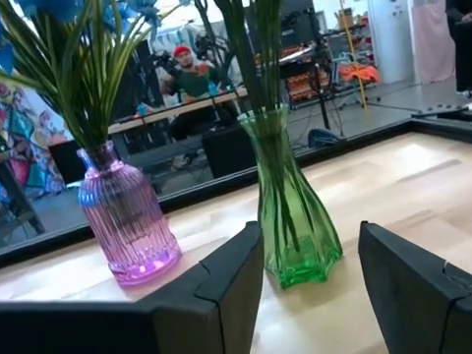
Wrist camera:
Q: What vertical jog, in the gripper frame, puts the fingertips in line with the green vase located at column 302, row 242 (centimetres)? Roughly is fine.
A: down 7 centimetres
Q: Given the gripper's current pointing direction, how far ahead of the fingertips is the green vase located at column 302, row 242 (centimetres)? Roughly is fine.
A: approx. 11 centimetres
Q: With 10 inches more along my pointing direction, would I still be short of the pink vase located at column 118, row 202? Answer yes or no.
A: no
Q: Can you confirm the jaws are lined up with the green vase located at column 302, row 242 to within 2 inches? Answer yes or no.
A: no
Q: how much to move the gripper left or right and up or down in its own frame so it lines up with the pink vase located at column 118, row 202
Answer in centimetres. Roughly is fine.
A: left 15 centimetres / down 6 centimetres
